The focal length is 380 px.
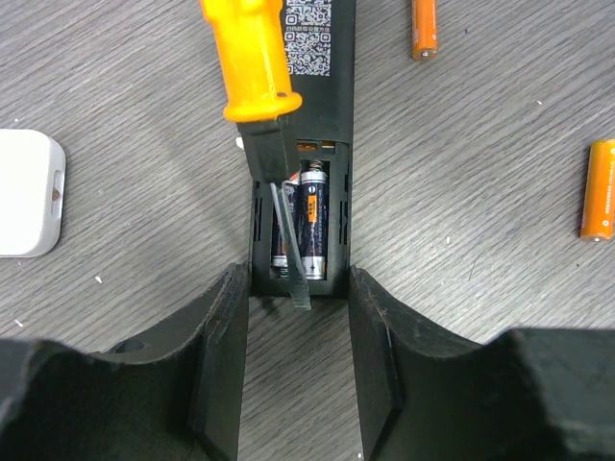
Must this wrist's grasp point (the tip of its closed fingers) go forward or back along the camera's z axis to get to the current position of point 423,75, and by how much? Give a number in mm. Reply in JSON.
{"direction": "forward", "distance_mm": 18}

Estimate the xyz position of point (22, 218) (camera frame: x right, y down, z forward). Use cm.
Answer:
(-10.6, -0.5, 13.9)

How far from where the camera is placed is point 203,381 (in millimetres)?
32

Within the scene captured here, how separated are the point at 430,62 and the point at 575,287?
0.378 feet

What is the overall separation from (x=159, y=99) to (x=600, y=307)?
0.206 metres

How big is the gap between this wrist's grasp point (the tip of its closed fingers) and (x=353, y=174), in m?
0.050

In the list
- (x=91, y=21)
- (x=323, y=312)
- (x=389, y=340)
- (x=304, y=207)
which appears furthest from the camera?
(x=91, y=21)

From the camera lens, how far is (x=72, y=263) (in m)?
0.152

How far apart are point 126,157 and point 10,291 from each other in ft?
0.232

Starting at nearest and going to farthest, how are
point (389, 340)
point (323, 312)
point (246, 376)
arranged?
point (246, 376), point (389, 340), point (323, 312)

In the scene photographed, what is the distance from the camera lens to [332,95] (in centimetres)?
14.9

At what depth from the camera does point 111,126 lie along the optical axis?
16.0 centimetres

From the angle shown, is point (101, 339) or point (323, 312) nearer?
point (323, 312)

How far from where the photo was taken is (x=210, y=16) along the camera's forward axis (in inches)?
3.16

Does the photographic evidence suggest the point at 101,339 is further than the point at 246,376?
Yes

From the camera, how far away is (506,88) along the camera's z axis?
16.8 cm

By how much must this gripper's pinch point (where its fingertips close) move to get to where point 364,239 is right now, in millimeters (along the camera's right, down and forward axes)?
(27, -15, 8)

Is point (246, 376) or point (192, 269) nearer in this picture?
point (246, 376)

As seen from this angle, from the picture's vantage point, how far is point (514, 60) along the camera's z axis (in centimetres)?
17.0

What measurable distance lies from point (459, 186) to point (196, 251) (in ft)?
0.374

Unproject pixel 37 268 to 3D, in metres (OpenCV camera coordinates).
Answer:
(-0.110, 0.015, 0.151)

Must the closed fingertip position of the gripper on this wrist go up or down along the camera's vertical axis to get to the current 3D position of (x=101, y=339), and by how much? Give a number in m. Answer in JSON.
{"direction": "down", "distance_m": 0.024}

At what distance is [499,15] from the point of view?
0.173 metres

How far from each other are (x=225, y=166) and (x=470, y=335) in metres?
0.123

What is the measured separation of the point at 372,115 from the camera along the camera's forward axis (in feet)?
0.540

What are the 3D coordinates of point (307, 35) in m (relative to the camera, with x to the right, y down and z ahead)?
(0.000, -0.079, 0.150)

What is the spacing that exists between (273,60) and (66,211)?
12.0 cm
